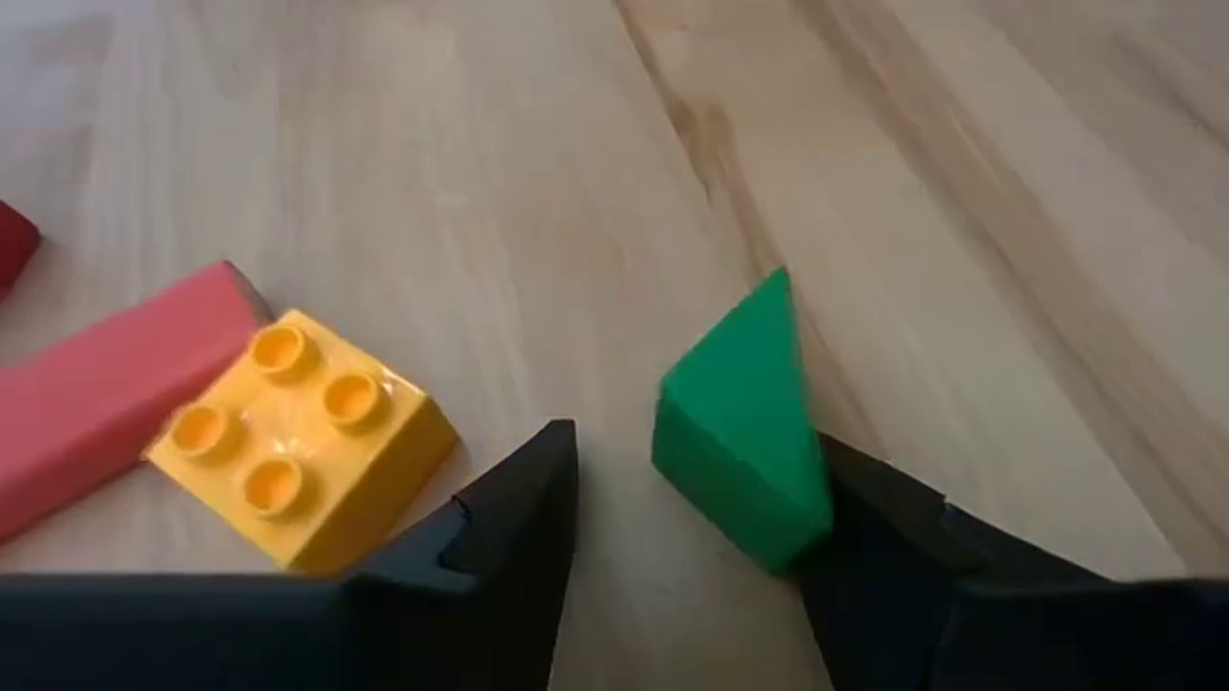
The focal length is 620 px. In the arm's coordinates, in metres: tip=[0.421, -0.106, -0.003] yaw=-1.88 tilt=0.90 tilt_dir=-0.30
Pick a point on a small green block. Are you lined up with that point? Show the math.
Small green block: at (744, 427)
Where the gripper would land if lowered straight down: (677, 459)
Offset right in the picture ≈ 0.008 m
Offset up in the picture ≈ -0.004 m
Picture right, in the arm's axes = (cos(yaw), sin(yaw)) = (cos(-1.88), sin(-1.88)) = (-0.304, -0.953)
Picture up, in the arm's axes = (-sin(yaw), cos(yaw)) = (0.953, -0.304)
Move = offset right · picture right + offset up · picture up = 0.008 · (-0.304, -0.953) + (-0.004) · (0.953, -0.304) = (-0.006, -0.006) m
Target = tip + move = (0.421, -0.106) + (-0.006, -0.006) = (0.415, -0.112) m
Length of the move = √((-0.006)² + (-0.006)²) = 0.008 m
Lined up (within 0.02 m)? 0.008 < 0.02, so yes
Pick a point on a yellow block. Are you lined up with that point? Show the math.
Yellow block: at (304, 440)
Where the gripper would land if lowered straight down: (677, 459)
Offset right in the picture ≈ -0.058 m
Offset up in the picture ≈ -0.003 m
Picture right, in the arm's axes = (cos(yaw), sin(yaw)) = (cos(-1.88), sin(-1.88)) = (-0.304, -0.953)
Picture up, in the arm's axes = (-sin(yaw), cos(yaw)) = (0.953, -0.304)
Move = offset right · picture right + offset up · picture up = -0.058 · (-0.304, -0.953) + (-0.003) · (0.953, -0.304) = (0.015, 0.056) m
Target = tip + move = (0.421, -0.106) + (0.015, 0.056) = (0.436, -0.050) m
Length of the move = √(0.015² + 0.056²) = 0.058 m
Lined up (within 0.02 m)? 0.058 ≥ 0.02, so no
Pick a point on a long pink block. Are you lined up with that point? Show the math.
Long pink block: at (106, 396)
Where the gripper would land if lowered straight down: (677, 459)
Offset right in the picture ≈ -0.097 m
Offset up in the picture ≈ 0.008 m
Picture right, in the arm's axes = (cos(yaw), sin(yaw)) = (cos(-1.88), sin(-1.88)) = (-0.304, -0.953)
Picture up, in the arm's axes = (-sin(yaw), cos(yaw)) = (0.953, -0.304)
Move = offset right · picture right + offset up · picture up = -0.097 · (-0.304, -0.953) + 0.008 · (0.953, -0.304) = (0.037, 0.090) m
Target = tip + move = (0.421, -0.106) + (0.037, 0.090) = (0.458, -0.016) m
Length of the move = √(0.037² + 0.090²) = 0.097 m
Lined up (within 0.02 m)? 0.097 ≥ 0.02, so no
